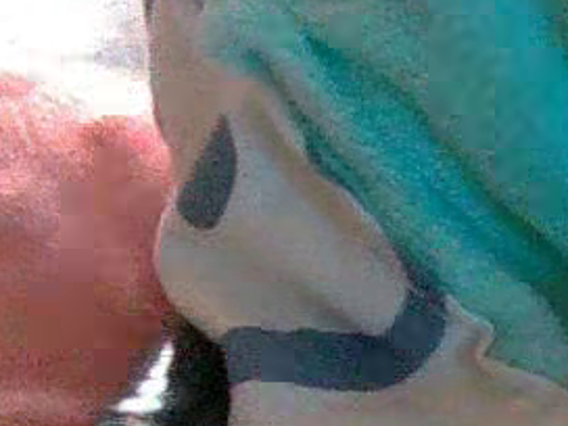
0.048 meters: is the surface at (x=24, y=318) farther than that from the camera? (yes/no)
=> Yes
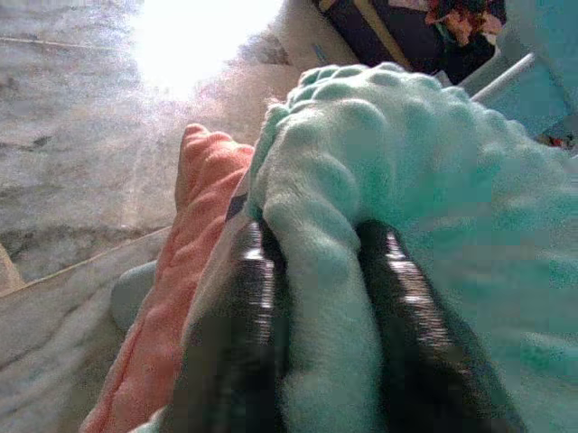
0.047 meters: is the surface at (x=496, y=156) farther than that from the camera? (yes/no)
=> Yes
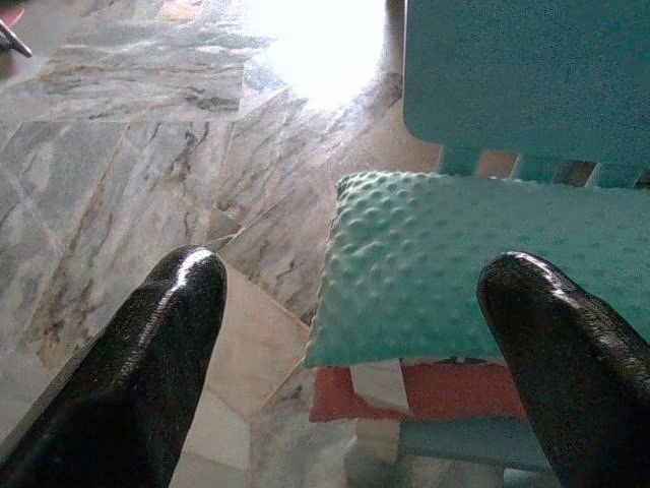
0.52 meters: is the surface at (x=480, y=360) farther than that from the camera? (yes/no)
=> No
